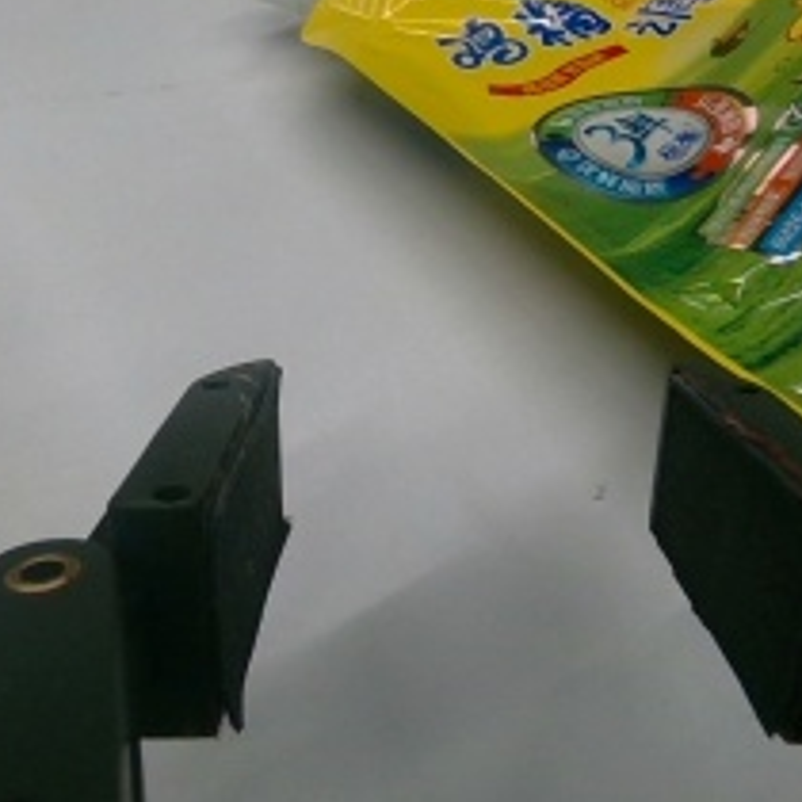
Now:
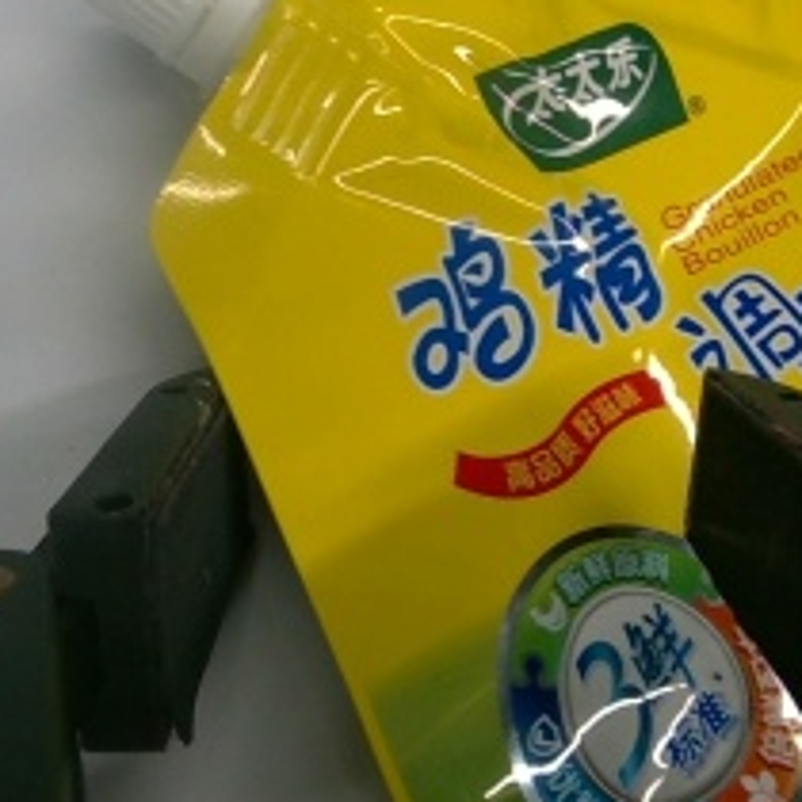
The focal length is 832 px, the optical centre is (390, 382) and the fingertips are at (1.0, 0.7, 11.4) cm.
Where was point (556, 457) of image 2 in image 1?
[553, 81]
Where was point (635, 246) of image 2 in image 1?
[586, 9]
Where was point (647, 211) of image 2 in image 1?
out of view
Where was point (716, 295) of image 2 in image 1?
[643, 7]
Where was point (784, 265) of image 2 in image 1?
out of view
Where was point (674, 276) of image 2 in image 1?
[616, 14]
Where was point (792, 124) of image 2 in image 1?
out of view
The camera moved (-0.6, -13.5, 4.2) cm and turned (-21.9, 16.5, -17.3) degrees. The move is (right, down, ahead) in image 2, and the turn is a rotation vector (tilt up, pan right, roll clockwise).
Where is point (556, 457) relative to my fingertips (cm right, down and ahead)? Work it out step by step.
Same point in image 1: (553, 81)
Lens distortion: small
Without the rotation = (553, 81) rotated by (21.9, -16.5, 17.3) degrees = (475, -293)
Parallax in y = -293 - 457 = -750 px
Pixels from centre = -293 - 382 = -675 px
Depth = (focal length * move down - pixels from centre * move ahead) / parallax = (832 * (-13.5) - (-675) * 4.2) / (-750) = (-11232 - (-2835)) / (-750) = -8397 / (-750) = 11.2 cm
Right of the camera = (x - centre x) * depth / focal length = (556 - 390) * 11.2 / 832 = 2.2 cm
Down from the camera = (y - centre y) * depth / focal length = (457 - 382) * 11.2 / 832 = 1.0 cm
Offset = (right, down, depth) - fingertips = (2.2, 1.0, 11.2) - (1.0, 0.7, 11.4) = (1.2, 0.3, -0.2) cm
If I closed now, would that point be between the fingertips? yes
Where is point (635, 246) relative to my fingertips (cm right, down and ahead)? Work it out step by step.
Same point in image 1: (586, 9)
Lens distortion: small
Without the rotation = (586, 9) rotated by (21.9, -16.5, 17.3) degrees = (543, -373)
Parallax in y = -373 - 246 = -619 px
Pixels from centre = -373 - 382 = -755 px
Depth = (focal length * move down - pixels from centre * move ahead) / parallax = (832 * (-13.5) - (-755) * 4.2) / (-619) = (-11232 - (-3171)) / (-619) = -8061 / (-619) = 13.0 cm
Right of the camera = (x - centre x) * depth / focal length = (635 - 390) * 13.0 / 832 = 3.8 cm
Down from the camera = (y - centre y) * depth / focal length = (246 - 382) * 13.0 / 832 = -2.1 cm
Offset = (right, down, depth) - fingertips = (3.8, -2.1, 13.0) - (1.0, 0.7, 11.4) = (2.8, -2.8, 1.6) cm
If I closed now, would that point be between the fingertips? no
